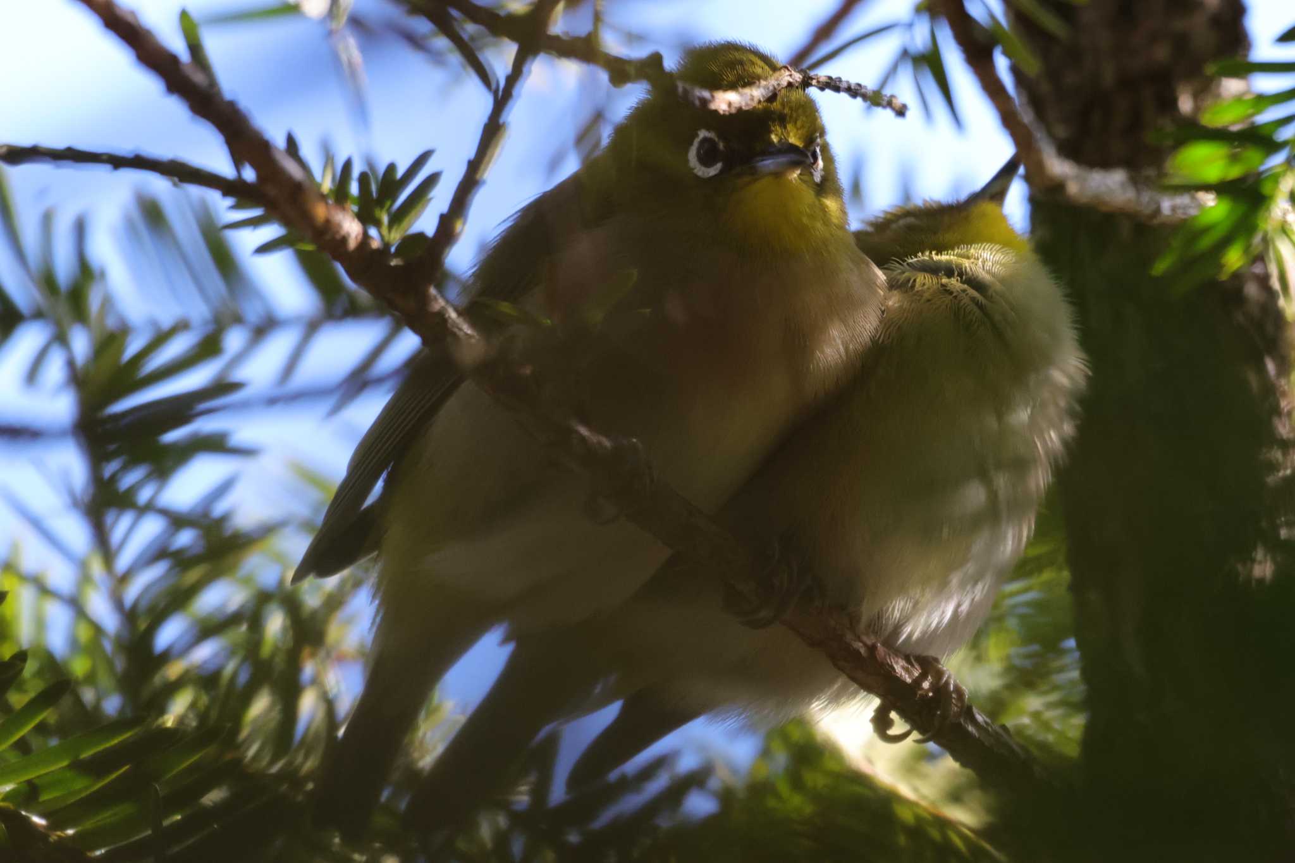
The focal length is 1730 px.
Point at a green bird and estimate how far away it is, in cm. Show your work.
Pixel: (653, 367)
Endpoints: (316, 806), (815, 107)
Apparent size = √((815 - 316)² + (806 - 107)²) = 859 px
Real size ≈ 10.2 cm
Distance from the camera = focal length · real size / apparent size = 1730 · 10.2 / 859 = 20.5 cm
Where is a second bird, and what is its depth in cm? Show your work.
Pixel: (835, 508)
Endpoints: (447, 823), (1063, 300)
Apparent size = √((1063 - 447)² + (823 - 300)²) = 808 px
Real size ≈ 9.9 cm
Distance from the camera = focal length · real size / apparent size = 1730 · 9.9 / 808 = 21.2 cm
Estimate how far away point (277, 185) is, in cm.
13.0
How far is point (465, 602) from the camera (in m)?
0.216
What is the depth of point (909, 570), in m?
0.207
